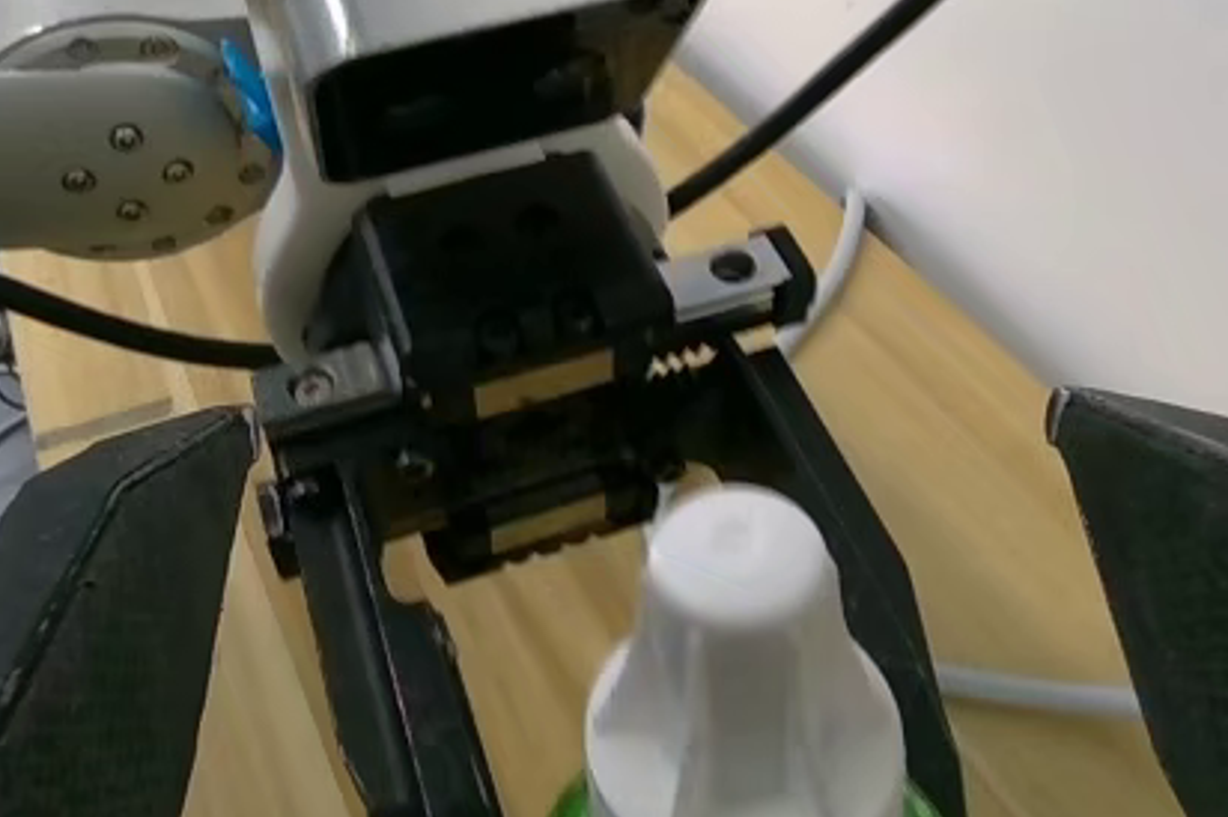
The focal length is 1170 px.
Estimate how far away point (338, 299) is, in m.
0.168
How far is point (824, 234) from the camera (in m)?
0.422
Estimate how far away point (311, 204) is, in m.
0.158
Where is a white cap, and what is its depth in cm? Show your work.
Location: (746, 764)
Edges: (588, 740), (901, 740)
Span in pixels = 901 - 588 = 313 px
Actual span: about 2.5 cm
Distance = focal length * actual span / span in pixels = 1170 * 2.5 / 313 = 9.3 cm
